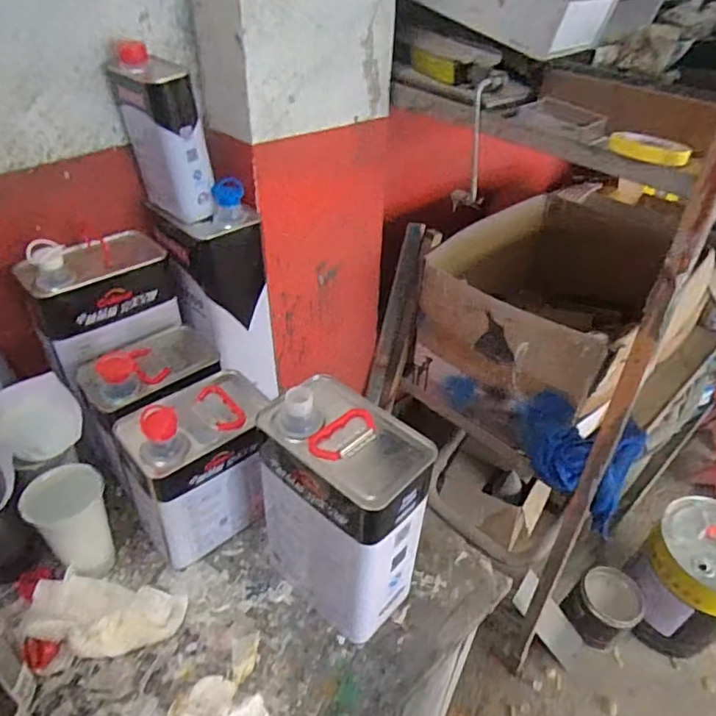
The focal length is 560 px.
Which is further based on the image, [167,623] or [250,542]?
[250,542]

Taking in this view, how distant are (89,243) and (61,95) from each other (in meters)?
0.174

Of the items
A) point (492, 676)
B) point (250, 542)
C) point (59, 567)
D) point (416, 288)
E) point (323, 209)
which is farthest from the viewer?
point (492, 676)

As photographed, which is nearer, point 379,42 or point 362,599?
point 362,599

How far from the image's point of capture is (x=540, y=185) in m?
1.444

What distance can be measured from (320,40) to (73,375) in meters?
0.546

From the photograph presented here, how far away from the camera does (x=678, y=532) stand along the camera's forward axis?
131.3 centimetres

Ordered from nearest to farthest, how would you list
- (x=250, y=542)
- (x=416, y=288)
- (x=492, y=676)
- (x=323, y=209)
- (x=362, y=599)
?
1. (x=362, y=599)
2. (x=250, y=542)
3. (x=323, y=209)
4. (x=416, y=288)
5. (x=492, y=676)

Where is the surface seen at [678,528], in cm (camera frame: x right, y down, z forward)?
(75.8, 40.2, 132.2)

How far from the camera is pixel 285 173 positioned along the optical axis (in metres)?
0.815

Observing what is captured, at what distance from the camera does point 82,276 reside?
28.08 inches

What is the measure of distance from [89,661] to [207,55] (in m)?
0.760

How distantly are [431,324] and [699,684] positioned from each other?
113.6 centimetres

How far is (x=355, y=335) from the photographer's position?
108.9 centimetres

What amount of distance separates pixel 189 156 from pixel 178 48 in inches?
6.51

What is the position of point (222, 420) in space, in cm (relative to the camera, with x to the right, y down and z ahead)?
(-15.9, 7.3, 65.5)

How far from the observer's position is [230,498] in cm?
68.7

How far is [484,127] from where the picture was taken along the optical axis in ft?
2.579

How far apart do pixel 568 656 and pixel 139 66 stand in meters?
1.522

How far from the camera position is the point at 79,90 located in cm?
67.8

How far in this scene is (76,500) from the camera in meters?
0.613

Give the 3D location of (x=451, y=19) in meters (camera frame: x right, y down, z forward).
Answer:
(0.137, -0.495, 0.818)

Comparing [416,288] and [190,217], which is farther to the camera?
[416,288]
